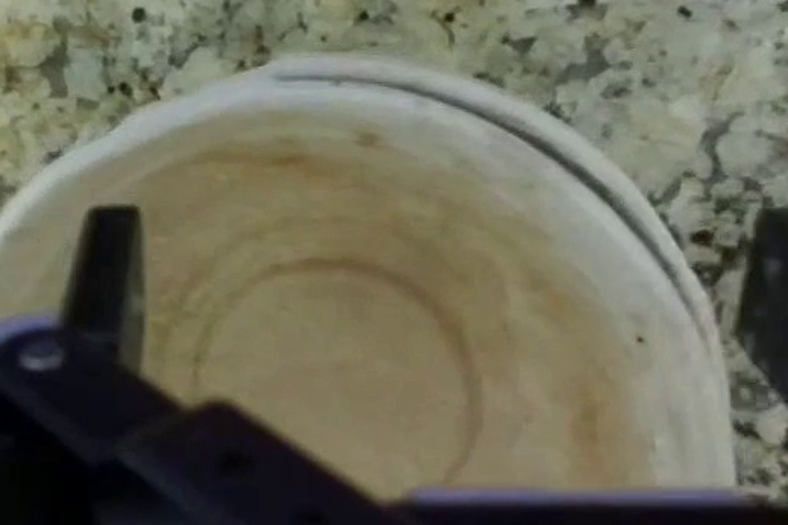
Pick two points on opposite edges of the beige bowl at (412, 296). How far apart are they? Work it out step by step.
Physical size: about 17.9 cm
Edges: (24, 189), (724, 384)
Size in the image = sqrt((724 - 24)^2 + (384 - 189)^2) = 727 px
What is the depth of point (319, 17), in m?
0.34
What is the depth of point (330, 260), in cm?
33.8
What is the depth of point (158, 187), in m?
0.30
